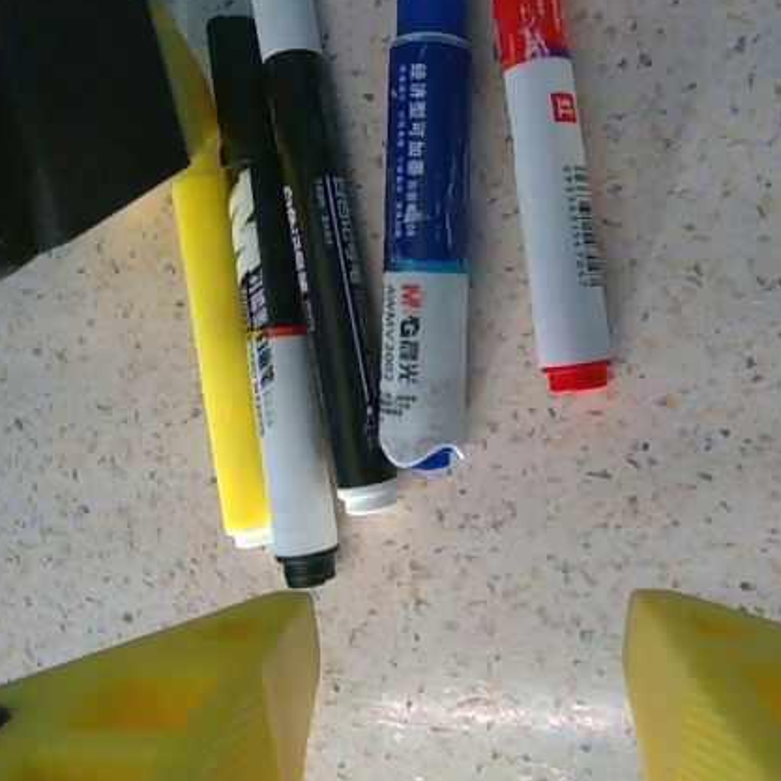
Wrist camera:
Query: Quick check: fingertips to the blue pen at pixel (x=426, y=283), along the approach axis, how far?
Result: 0.082 metres.
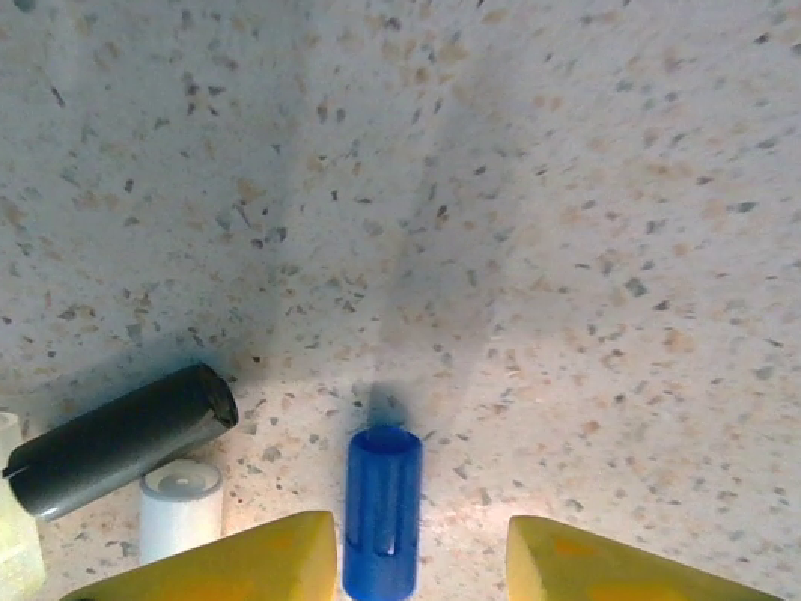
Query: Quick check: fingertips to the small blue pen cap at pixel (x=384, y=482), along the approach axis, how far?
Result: 0.020 metres.
